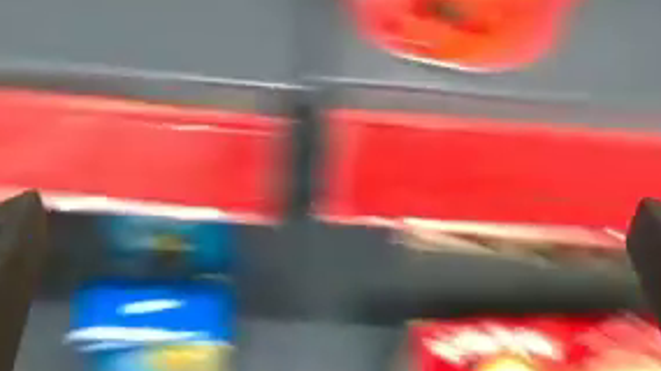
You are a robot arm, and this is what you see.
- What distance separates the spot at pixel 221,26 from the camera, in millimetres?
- Approx. 246mm.
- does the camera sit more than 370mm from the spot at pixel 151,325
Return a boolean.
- True
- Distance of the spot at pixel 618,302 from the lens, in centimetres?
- Approx. 62.7cm.
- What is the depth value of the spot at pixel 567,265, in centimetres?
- Approx. 63.9cm.
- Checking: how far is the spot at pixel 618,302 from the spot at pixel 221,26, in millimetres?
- Approx. 489mm.
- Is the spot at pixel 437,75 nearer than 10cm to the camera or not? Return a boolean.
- False
